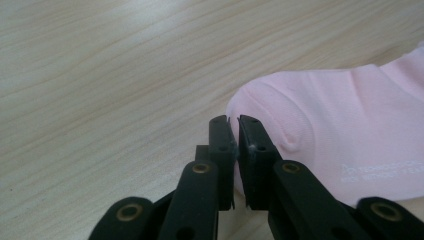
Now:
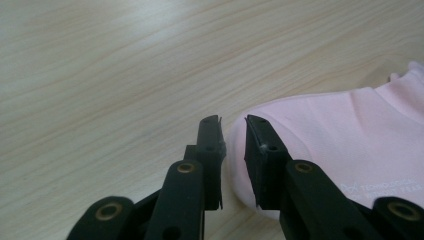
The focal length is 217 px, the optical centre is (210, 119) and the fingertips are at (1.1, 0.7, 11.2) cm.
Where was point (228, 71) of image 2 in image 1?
[231, 66]
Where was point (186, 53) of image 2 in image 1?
[185, 47]
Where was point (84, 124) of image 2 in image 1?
[75, 128]
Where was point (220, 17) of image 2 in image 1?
[221, 7]
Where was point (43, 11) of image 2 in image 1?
[28, 3]
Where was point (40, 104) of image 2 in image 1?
[26, 106]
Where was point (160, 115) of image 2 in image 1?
[158, 116]
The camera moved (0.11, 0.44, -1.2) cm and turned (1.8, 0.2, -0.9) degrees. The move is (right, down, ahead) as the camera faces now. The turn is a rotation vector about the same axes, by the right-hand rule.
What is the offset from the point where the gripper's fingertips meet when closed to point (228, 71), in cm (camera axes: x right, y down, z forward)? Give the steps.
Match in image 1: (231, 66)
Lens distortion: small
With the camera's turn undone = (231, 66) rotated by (-1.8, -0.2, 0.9) degrees = (231, 74)
Disparity in x = 231 − 228 = 3 px, too small to triangulate
Estimated depth ≈ 15.9 cm
Right of the camera = (x − centre x) × depth ÷ focal length = (228 − 210) × 15.9 ÷ 217 = 1.3 cm
Down from the camera = (y − centre y) × depth ÷ focal length = (71 − 119) × 15.9 ÷ 217 = -3.5 cm
Offset = (right, down, depth) − fingertips = (1.3, -3.5, 15.9) − (1.1, 0.7, 11.2) = (0.2, -4.2, 4.7) cm
Between the fingers? no
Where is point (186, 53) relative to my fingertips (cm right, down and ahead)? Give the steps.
Match in image 1: (185, 47)
Lens distortion: small
With the camera's turn undone = (185, 47) rotated by (-1.8, -0.2, 0.9) degrees = (186, 54)
Disparity in y = 54 − 53 = 1 px, too small to triangulate
Estimated depth ≈ 16.3 cm
Right of the camera = (x − centre x) × depth ÷ focal length = (186 − 210) × 16.3 ÷ 217 = -1.8 cm
Down from the camera = (y − centre y) × depth ÷ focal length = (53 − 119) × 16.3 ÷ 217 = -5.0 cm
Offset = (right, down, depth) − fingertips = (-1.8, -5.0, 16.3) − (1.1, 0.7, 11.2) = (-2.9, -5.7, 5.1) cm
Between the fingers? no
